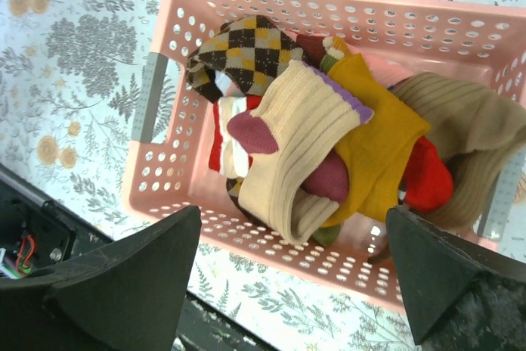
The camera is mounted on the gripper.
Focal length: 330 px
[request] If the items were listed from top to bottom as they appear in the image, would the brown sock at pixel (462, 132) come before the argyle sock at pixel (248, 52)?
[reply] no
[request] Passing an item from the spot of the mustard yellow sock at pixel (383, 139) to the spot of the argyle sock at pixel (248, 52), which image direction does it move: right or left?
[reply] left
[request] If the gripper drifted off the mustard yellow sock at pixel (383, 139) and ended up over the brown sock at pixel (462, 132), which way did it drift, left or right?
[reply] right
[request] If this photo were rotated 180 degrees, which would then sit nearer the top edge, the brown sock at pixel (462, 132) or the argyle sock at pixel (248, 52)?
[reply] the brown sock
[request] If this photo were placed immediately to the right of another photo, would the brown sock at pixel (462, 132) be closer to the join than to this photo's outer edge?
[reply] no
